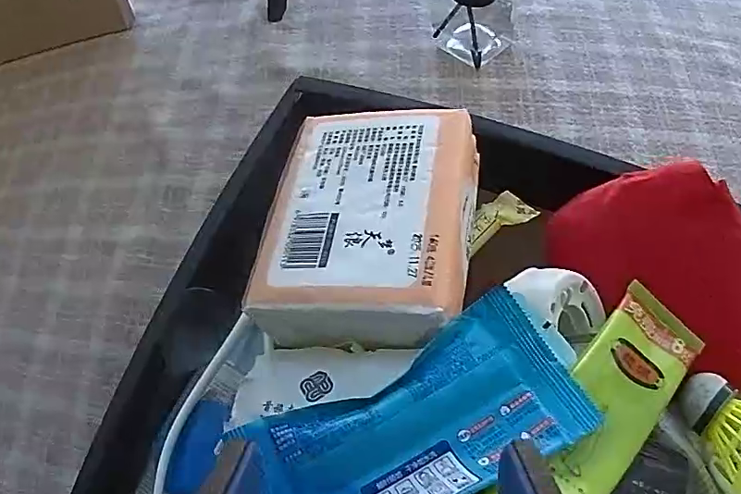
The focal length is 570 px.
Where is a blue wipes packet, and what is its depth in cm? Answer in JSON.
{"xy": [415, 454], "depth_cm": 19.2}
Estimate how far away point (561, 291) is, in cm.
22.3
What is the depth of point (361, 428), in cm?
19.1
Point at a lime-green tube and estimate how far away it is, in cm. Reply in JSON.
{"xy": [610, 417], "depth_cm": 20.1}
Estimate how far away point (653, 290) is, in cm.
23.8
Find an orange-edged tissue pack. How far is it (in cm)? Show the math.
Position in the image: (369, 223)
Opposite edges: (268, 215), (469, 239)
Size in the image = √((469 − 268)² + (239 − 215)²) = 202 px
Real size ≈ 8.8 cm
Depth = focal length × real size ÷ size in the image = 570 × 8.8 ÷ 202 = 24.8 cm
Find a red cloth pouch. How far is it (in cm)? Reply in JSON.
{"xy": [665, 260], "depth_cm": 23.7}
